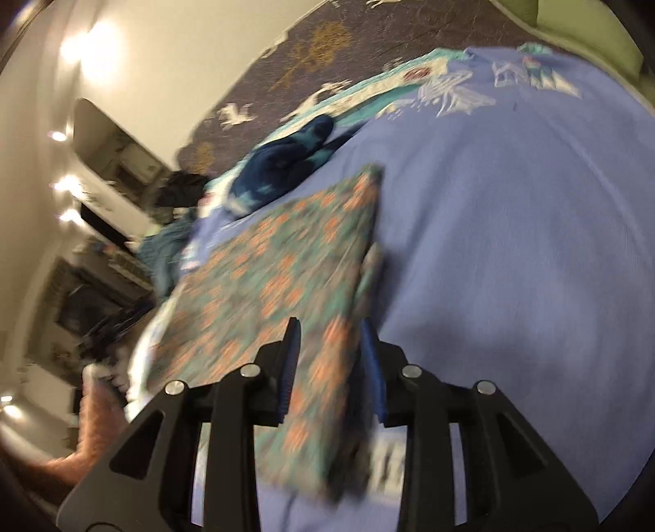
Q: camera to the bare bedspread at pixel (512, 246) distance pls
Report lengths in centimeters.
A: Depth: 12.9cm.
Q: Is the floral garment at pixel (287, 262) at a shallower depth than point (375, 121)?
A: yes
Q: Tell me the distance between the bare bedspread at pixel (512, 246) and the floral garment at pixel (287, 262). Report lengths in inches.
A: approx 8.0in
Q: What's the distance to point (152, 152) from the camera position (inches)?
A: It's 62.7in away.
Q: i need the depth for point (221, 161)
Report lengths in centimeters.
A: That's 124.0cm.
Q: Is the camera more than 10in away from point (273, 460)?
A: no
